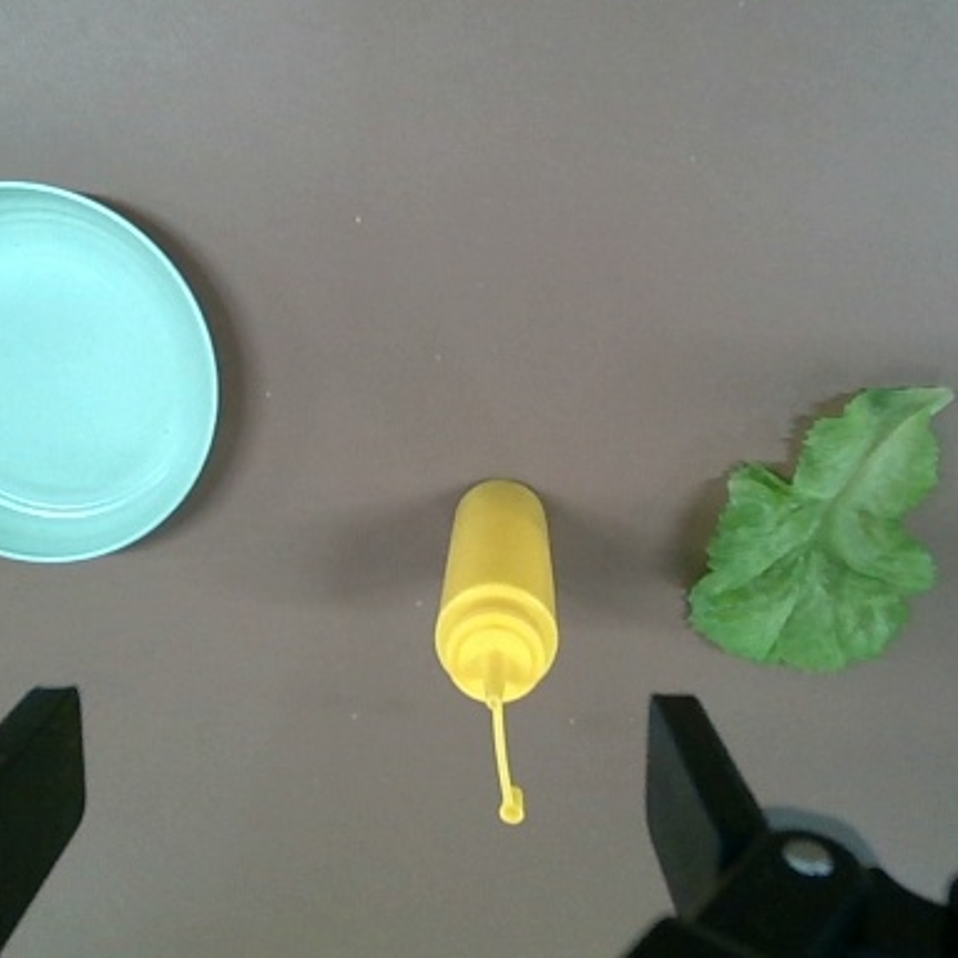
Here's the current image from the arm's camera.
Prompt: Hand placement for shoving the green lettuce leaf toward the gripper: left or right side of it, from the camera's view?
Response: right

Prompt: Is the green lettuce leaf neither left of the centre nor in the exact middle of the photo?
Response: yes

